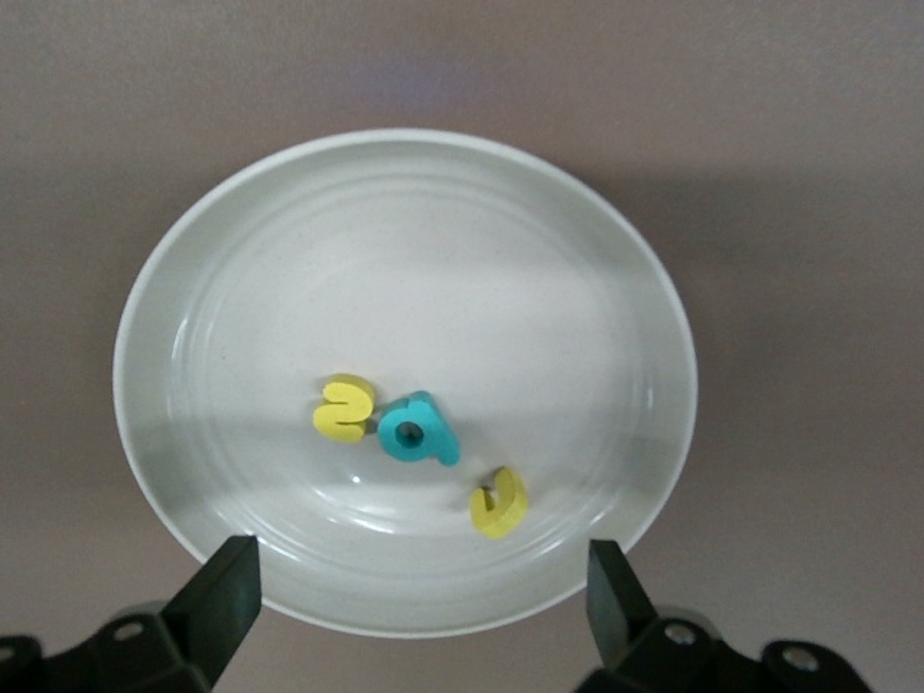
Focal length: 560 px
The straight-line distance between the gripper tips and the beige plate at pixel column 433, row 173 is 114 millimeters.
